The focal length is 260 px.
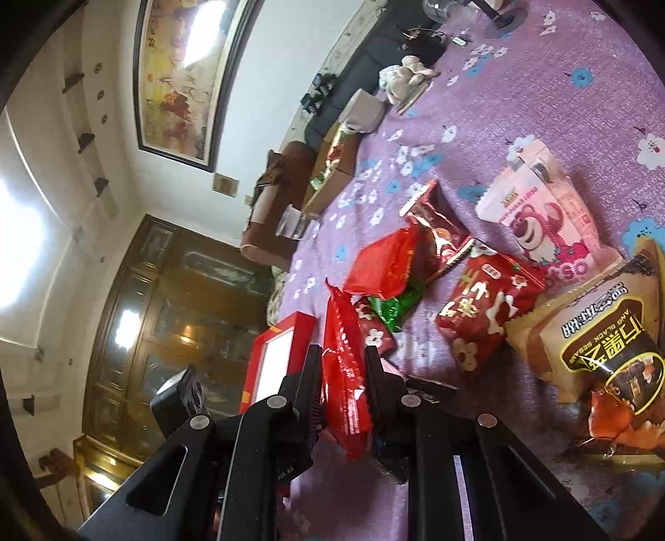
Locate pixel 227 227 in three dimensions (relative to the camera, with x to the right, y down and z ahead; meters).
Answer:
(-1.491, -0.791, 3.147)

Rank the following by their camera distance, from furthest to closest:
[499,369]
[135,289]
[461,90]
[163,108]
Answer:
[135,289] → [163,108] → [461,90] → [499,369]

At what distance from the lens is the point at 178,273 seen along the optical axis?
293.6cm

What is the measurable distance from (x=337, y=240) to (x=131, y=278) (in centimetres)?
355.5

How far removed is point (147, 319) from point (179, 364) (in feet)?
2.340

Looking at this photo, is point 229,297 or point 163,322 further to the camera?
point 229,297

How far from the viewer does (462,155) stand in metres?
0.165

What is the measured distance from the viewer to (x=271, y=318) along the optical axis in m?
2.732

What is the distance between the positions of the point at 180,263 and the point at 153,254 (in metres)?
0.451

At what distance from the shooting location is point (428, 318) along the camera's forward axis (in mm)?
156

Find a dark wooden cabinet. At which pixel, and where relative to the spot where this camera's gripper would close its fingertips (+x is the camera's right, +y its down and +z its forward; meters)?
(166, 316), offset (-2.201, 0.347, 2.591)

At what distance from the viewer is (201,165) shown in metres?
2.091

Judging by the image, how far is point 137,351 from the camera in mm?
2407

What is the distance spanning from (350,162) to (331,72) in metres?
1.360

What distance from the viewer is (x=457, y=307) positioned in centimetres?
11.1

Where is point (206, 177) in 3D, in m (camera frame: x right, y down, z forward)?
(-1.391, -1.152, 2.254)

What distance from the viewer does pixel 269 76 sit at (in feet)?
4.106

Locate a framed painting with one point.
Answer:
(183, 75)

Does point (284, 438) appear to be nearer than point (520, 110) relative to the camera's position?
Yes
